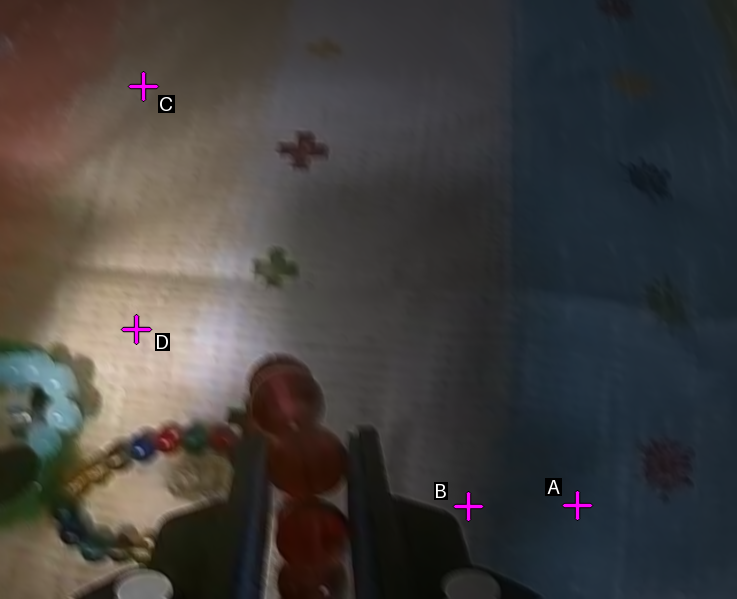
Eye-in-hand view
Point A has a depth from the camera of 210 mm.
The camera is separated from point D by 245 mm.
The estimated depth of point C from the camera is 304 mm.
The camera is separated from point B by 211 mm.
